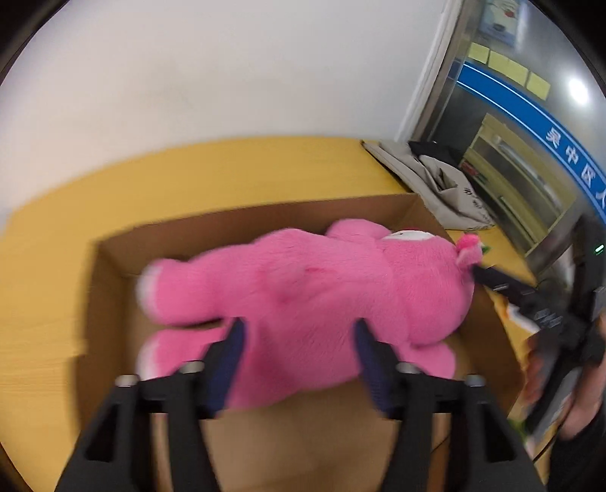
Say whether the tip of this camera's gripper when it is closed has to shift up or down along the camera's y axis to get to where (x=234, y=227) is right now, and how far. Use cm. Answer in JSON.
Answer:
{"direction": "up", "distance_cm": 7.4}

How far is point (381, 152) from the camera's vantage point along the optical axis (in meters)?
0.63

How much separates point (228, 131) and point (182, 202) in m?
0.23

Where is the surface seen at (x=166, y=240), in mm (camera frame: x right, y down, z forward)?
(-157, -23, 246)

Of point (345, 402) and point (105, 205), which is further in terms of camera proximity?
point (105, 205)

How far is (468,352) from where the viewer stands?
0.27 metres

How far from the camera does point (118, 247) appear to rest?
0.723ft

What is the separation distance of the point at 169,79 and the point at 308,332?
535mm

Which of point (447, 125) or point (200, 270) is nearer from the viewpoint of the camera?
point (200, 270)

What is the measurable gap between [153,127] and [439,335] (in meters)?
0.64

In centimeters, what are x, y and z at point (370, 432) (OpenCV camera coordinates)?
(8.7, 20.9, 21.7)

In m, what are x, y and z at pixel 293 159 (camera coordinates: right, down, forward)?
(-0.012, -0.247, 0.538)

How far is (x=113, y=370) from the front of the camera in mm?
157

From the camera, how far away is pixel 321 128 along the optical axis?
1.898 ft

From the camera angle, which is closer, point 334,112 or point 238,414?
point 238,414

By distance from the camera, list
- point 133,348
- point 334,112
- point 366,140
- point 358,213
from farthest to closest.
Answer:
point 366,140 → point 334,112 → point 358,213 → point 133,348

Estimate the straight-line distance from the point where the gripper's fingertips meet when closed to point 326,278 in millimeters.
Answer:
64

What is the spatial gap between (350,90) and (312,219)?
17.69 inches

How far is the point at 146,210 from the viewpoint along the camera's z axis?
1.201ft

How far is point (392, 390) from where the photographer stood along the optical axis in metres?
0.06

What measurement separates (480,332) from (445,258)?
0.15 meters

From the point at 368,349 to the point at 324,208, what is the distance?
24.7 cm

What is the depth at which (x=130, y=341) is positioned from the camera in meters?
0.21

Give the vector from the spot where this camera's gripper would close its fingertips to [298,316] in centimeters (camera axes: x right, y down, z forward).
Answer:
(0.0, 0.8, 4.1)

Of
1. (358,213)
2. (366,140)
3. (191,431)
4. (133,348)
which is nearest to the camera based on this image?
(191,431)

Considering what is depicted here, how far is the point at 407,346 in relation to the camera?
19.8 cm

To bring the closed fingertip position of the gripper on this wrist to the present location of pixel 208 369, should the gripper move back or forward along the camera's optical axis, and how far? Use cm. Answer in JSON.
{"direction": "back", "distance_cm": 5.9}
